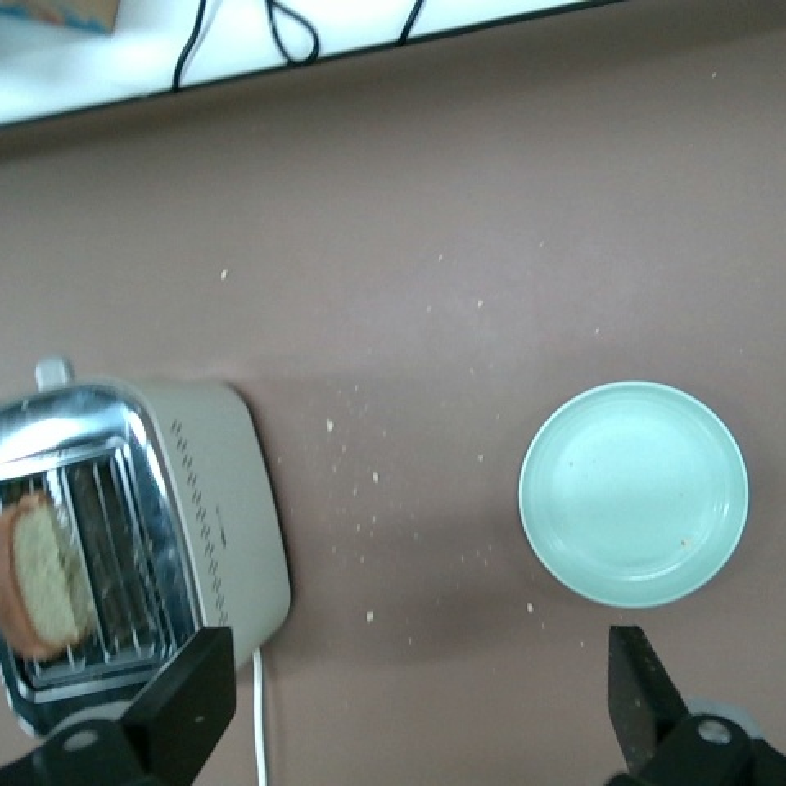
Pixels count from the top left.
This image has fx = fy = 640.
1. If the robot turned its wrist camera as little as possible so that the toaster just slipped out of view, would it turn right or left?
right
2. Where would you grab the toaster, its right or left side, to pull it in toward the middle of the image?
right
